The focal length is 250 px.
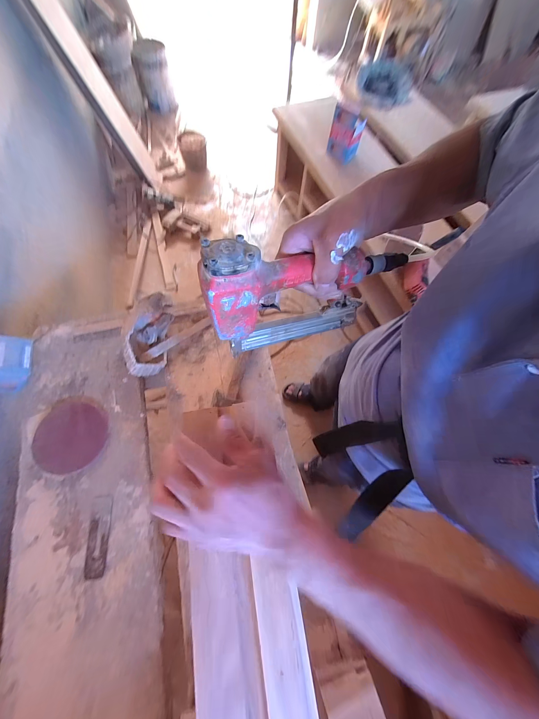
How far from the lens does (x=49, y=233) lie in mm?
1266

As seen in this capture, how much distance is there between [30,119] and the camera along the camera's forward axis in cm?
112.2

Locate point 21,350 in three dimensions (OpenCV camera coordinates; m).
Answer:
(-0.660, -0.023, 0.663)

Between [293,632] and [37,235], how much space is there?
1.744m

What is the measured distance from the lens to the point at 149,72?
5.969ft

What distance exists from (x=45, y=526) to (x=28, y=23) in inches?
76.37

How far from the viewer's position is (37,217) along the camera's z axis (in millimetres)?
1216

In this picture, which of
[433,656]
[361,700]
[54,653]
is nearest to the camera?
[433,656]

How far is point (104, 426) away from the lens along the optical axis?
648 millimetres

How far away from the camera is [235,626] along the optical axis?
0.882ft

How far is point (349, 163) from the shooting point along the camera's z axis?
1.424 m

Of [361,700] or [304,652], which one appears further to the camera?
[361,700]

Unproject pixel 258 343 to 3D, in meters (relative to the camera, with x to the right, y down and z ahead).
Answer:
(-0.017, -0.024, 0.369)

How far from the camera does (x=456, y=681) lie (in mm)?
190

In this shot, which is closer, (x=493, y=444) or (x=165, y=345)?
(x=493, y=444)

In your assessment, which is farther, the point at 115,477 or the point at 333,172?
the point at 333,172

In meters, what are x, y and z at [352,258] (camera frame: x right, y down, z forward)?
(0.098, -0.120, 0.294)

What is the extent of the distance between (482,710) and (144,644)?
0.626 meters

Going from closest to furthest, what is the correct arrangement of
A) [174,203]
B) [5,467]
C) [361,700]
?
[361,700] → [5,467] → [174,203]

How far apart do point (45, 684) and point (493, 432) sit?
0.883 meters

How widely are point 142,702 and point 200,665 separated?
50.2 centimetres

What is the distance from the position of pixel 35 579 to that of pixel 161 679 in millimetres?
340

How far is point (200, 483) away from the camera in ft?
0.747
